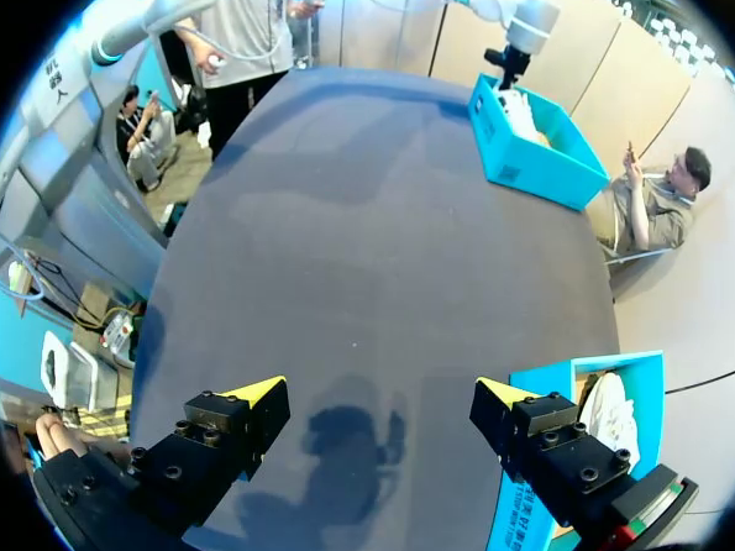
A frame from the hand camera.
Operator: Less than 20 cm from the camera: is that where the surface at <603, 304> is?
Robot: No
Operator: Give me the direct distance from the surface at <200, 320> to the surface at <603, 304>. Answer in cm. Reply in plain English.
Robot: The Euclidean distance from the surface at <200, 320> to the surface at <603, 304> measures 79.7 cm.
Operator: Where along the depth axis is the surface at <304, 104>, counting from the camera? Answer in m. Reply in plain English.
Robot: The camera is separated from the surface at <304, 104> by 0.624 m.
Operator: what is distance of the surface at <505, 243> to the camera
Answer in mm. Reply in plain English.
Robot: The distance between the lens and the surface at <505, 243> is 443 mm.
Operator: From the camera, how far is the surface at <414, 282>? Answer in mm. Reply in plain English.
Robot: The surface at <414, 282> is at a depth of 400 mm.
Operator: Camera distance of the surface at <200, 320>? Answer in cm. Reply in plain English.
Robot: The distance from the camera to the surface at <200, 320> is 35.6 cm.
